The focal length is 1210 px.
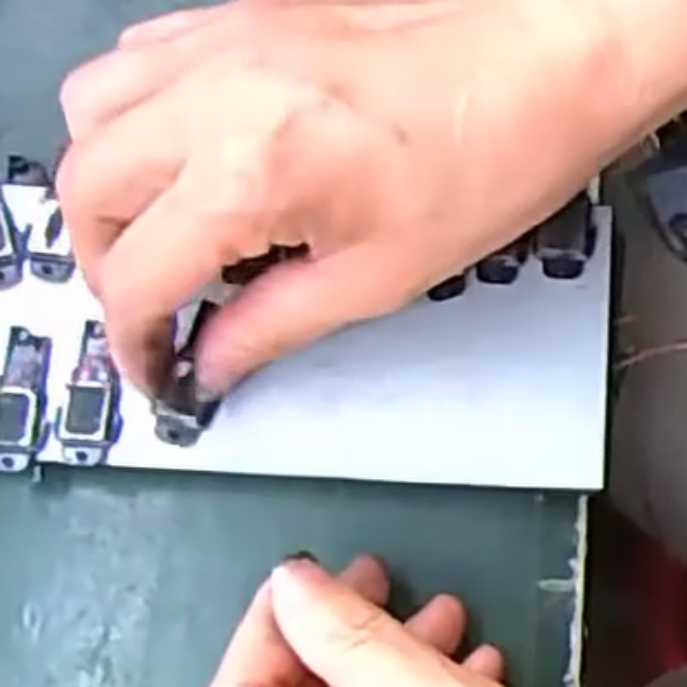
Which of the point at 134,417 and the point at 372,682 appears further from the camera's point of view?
the point at 134,417

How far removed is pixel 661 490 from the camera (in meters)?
0.545

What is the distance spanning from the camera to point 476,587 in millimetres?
323

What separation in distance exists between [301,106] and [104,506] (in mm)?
136

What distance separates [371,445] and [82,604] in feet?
0.297

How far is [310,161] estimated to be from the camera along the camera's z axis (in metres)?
0.261

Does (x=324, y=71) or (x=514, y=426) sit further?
(x=514, y=426)

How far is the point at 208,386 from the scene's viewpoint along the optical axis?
31.7 centimetres

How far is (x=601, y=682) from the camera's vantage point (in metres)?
0.678

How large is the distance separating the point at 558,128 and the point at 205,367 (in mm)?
107

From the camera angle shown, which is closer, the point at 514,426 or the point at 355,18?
the point at 355,18

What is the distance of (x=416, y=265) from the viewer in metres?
0.282

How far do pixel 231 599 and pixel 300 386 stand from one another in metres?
0.061

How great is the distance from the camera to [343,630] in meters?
0.268

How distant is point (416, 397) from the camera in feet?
1.071

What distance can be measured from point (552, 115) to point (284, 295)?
0.251 ft

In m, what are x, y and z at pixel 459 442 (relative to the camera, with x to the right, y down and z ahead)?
(0.031, 0.026, 0.321)

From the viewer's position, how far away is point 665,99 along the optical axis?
0.273 metres

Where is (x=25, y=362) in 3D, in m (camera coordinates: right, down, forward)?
(-0.086, 0.006, 0.338)

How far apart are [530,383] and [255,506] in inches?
3.31

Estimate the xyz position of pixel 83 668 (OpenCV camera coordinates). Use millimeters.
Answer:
(-70, 88, 326)
